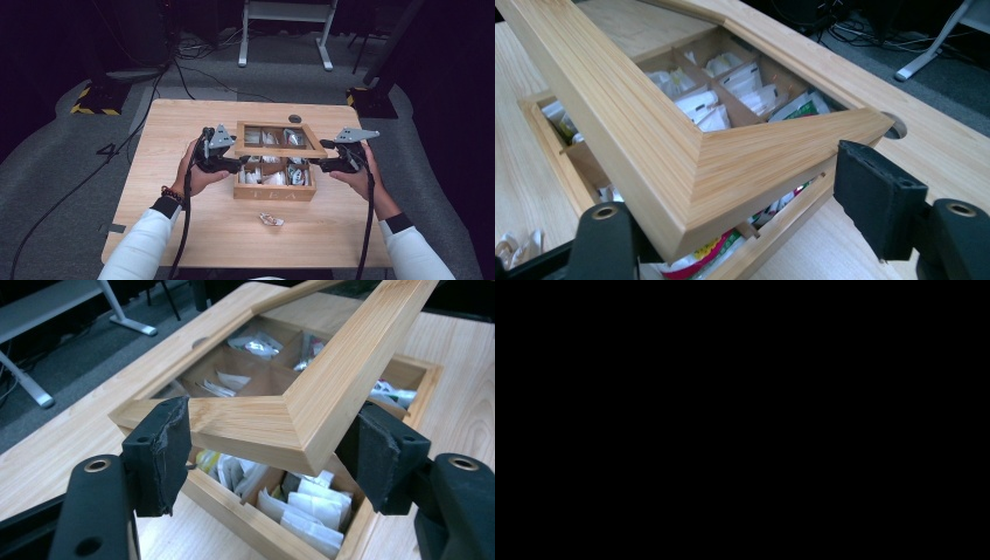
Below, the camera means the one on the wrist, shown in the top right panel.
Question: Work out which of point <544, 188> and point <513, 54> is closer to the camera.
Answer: That's point <544, 188>.

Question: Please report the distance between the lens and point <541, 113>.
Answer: The camera is 21.1 cm from point <541, 113>.

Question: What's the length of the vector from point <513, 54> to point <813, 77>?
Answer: Close to 43.3 cm.

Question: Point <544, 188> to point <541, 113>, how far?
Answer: Roughly 8.4 cm.

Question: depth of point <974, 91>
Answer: About 147.3 cm.

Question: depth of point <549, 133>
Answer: It's about 19.8 cm away.

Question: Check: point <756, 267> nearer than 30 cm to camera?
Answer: yes

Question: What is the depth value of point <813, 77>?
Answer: The depth is 25.5 cm.

